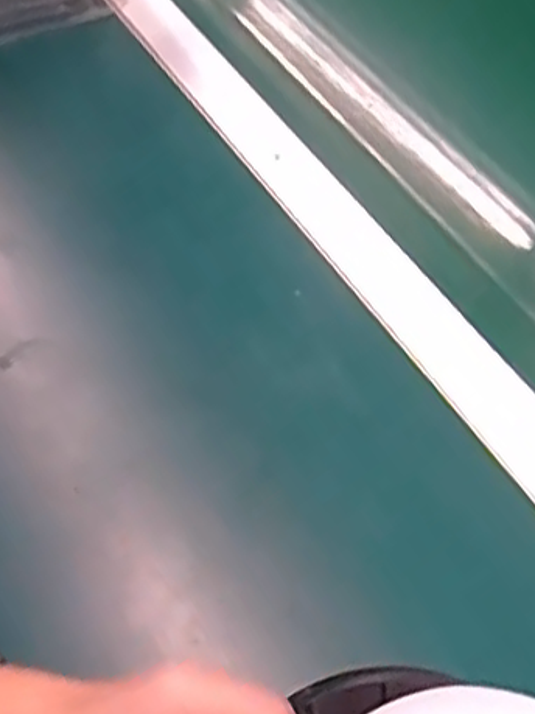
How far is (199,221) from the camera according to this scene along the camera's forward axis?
1.733ft

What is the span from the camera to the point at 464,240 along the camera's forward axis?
51.8 centimetres

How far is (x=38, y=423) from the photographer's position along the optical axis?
0.420 meters

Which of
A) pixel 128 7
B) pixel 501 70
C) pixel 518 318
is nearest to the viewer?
pixel 518 318

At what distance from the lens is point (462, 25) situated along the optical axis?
1020 mm

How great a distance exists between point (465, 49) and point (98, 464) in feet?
2.675

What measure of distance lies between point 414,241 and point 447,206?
0.034 meters

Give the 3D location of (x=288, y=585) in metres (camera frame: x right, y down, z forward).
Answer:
(0.009, 0.098, 0.395)

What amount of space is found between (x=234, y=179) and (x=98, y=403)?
0.630 ft

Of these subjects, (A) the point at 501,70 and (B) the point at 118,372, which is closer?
(B) the point at 118,372

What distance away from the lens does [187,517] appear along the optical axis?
0.402 m

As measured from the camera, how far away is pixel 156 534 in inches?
15.67

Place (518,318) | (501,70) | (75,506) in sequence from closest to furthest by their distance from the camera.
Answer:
1. (75,506)
2. (518,318)
3. (501,70)

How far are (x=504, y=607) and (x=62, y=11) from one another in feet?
1.550

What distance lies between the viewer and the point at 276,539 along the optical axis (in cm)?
40.3

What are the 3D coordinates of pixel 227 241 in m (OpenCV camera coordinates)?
(-0.023, -0.068, 0.516)

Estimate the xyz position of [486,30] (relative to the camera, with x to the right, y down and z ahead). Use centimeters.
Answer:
(25.0, -37.6, 101.2)

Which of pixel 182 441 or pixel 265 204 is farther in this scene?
pixel 265 204

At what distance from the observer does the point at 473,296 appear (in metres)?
0.503

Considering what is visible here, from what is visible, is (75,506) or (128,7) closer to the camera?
(75,506)

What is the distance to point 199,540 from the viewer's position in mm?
399

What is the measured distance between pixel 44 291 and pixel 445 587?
252mm

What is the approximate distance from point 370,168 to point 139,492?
252 mm
